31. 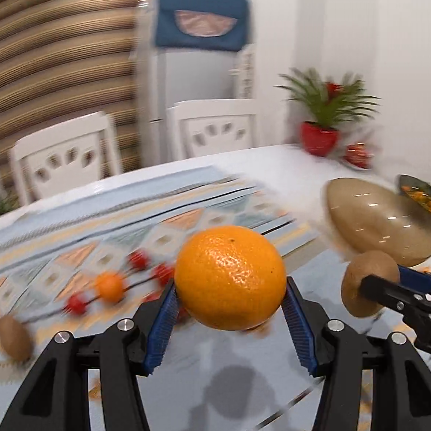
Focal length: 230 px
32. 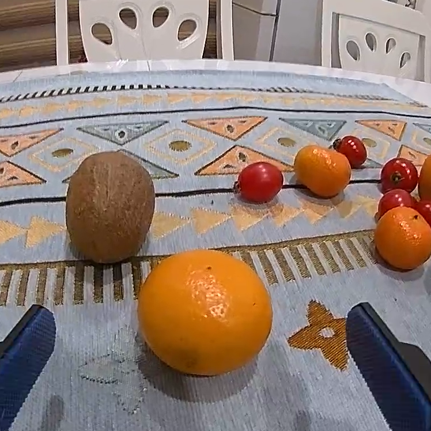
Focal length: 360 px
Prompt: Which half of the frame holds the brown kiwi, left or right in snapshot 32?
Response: Left.

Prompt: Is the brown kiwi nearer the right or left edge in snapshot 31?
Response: Right.

